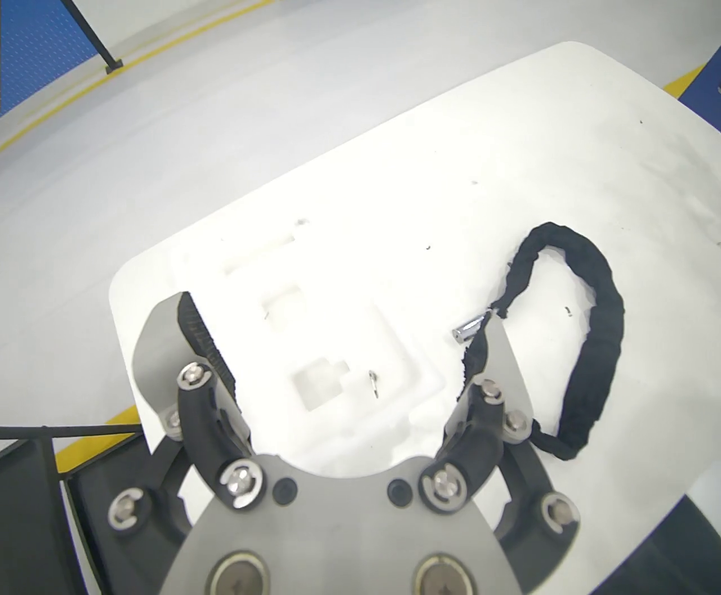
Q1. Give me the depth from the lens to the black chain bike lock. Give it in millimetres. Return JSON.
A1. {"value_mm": 251}

